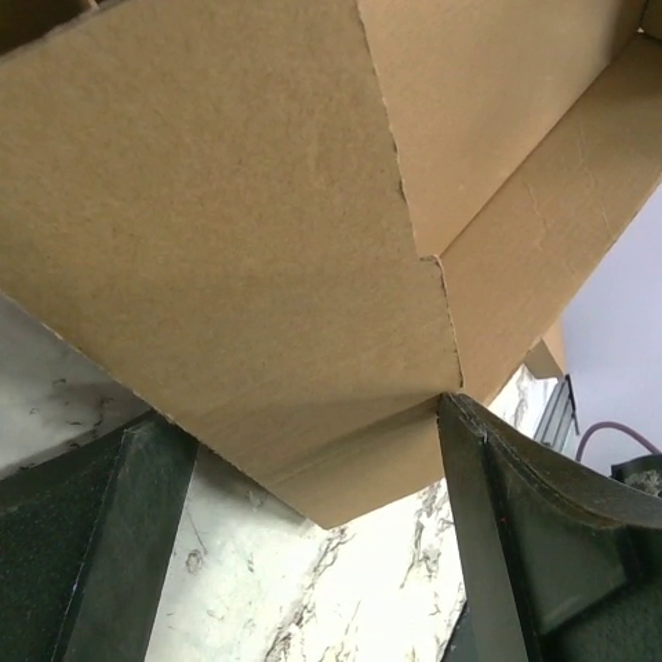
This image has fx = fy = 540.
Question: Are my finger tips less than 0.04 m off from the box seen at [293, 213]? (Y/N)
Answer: N.

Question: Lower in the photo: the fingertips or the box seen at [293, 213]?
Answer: The fingertips.

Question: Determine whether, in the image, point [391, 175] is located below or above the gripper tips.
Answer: Above.

